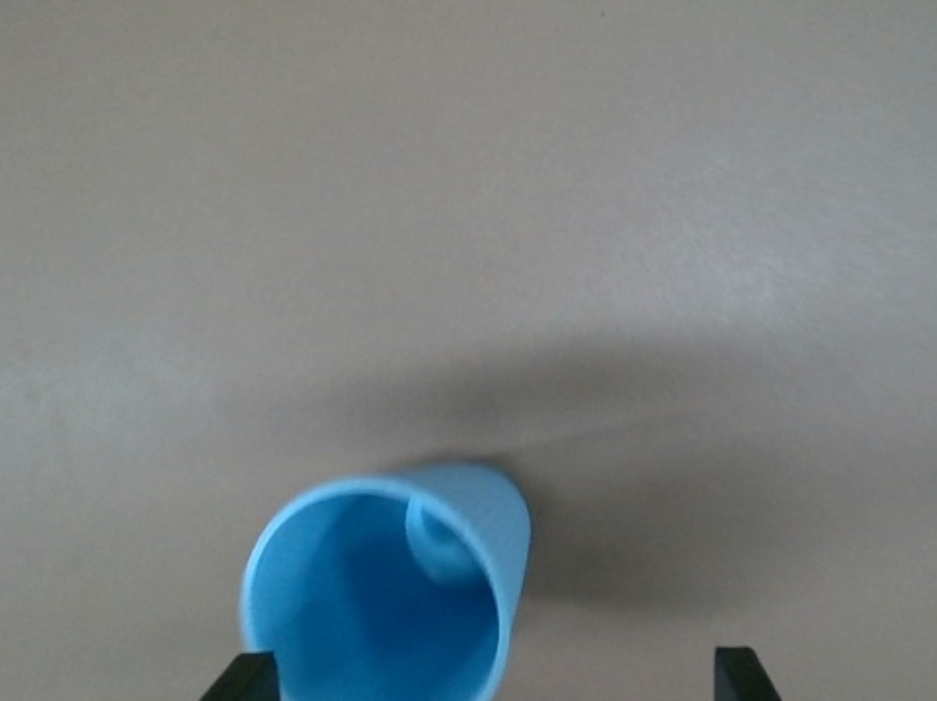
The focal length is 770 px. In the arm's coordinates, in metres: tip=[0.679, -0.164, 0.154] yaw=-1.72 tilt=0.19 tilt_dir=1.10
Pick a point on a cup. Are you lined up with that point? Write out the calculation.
Cup: at (385, 632)
Spot straight below the gripper: (585, 507)
Error right in the picture ≈ -0.069 m
Error up in the picture ≈ -0.037 m
Picture right, in the arm's axes = (cos(yaw), sin(yaw)) = (cos(-1.72), sin(-1.72)) = (-0.149, -0.989)
Picture up, in the arm's axes = (-sin(yaw), cos(yaw)) = (0.989, -0.149)
Move = error right × picture right + error up × picture up = -0.069 × (-0.149, -0.989) + (-0.037) × (0.989, -0.149) = (-0.026, 0.074) m
Target = tip + move = (0.679, -0.164) + (-0.026, 0.074) = (0.653, -0.090) m
Length of the move = √((-0.026)² + 0.074²) = 0.078 m
Lined up (within 0.02 m)? 0.078 ≥ 0.02, so no
